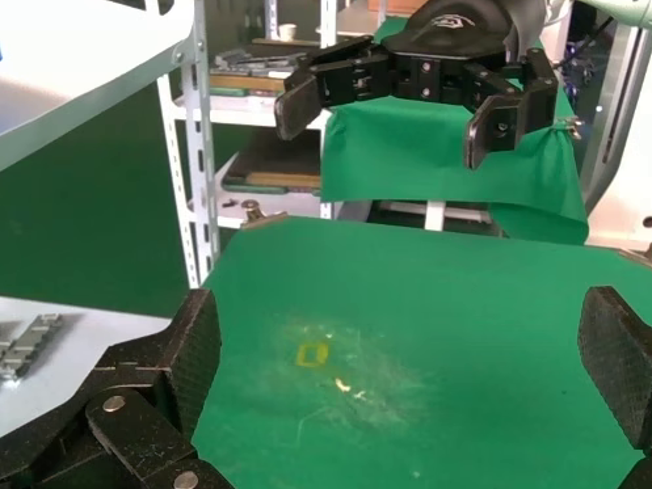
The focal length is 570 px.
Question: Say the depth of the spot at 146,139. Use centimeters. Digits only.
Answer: 322.5

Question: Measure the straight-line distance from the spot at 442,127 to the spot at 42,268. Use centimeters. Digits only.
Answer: 162.5

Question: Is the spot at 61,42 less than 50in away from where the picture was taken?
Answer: Yes.

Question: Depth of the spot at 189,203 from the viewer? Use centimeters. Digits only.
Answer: 188.1

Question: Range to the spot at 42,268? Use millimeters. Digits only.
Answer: 2205

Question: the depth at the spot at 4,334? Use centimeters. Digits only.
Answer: 77.8

